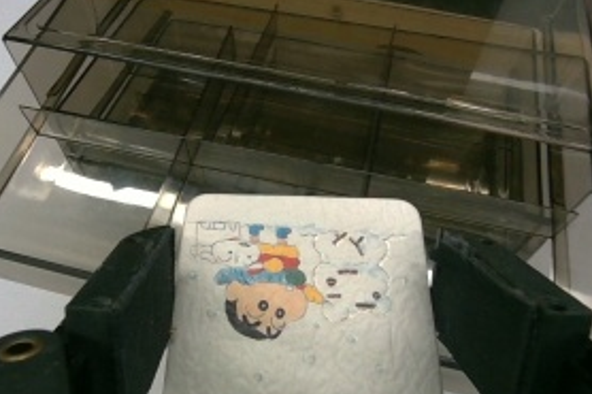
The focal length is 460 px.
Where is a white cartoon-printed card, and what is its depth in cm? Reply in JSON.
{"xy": [303, 363], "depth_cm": 8.8}
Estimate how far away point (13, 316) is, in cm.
22.9
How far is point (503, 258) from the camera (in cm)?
8.1
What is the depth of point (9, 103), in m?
0.180
